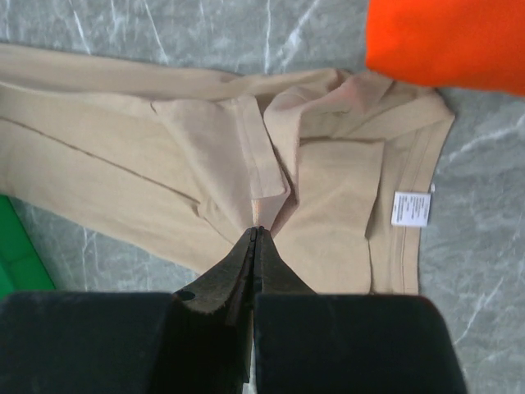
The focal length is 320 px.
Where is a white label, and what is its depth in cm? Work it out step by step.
Position in the image: (411, 209)
Endpoints: (410, 225), (411, 192)
Span in pixels = sqrt((411 - 410)**2 + (225 - 192)**2) = 33 px
Real span ~ 3.1 cm
Depth = focal length * real span / span in pixels = 320 * 3.1 / 33 = 30.1 cm
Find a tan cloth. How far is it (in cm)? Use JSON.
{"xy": [166, 159], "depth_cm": 39.2}
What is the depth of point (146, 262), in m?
0.458
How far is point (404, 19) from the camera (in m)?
0.209
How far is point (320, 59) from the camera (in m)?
0.297
